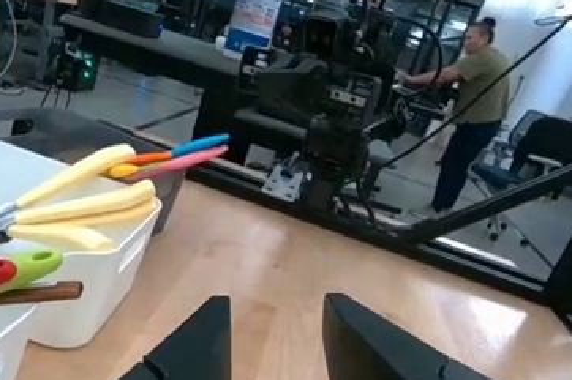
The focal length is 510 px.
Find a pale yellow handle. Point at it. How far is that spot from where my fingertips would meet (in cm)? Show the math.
Where the fingertips would meet: at (272, 312), depth ~ 11.0 cm
Pale yellow handle: at (103, 160), depth ~ 43.2 cm
Forward = object depth - fingertip depth = 43.2 - 11.0 = 32.2 cm
Right of the fingertips ~ -11.3 cm
Down from the fingertips ~ -7.2 cm
Total distance = sqrt(forward**2 + right**2 + down**2) = sqrt(32.2**2 + (-11.3)**2 + (-7.2)**2) = 34.9 cm
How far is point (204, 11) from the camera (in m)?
1.213
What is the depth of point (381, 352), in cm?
7.7
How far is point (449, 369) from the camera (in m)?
0.070
